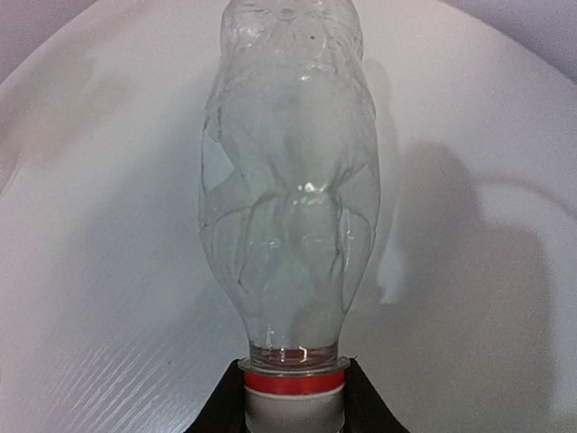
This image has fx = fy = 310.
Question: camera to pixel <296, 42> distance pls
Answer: 0.171 metres.

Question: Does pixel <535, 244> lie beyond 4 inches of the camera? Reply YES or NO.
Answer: YES.

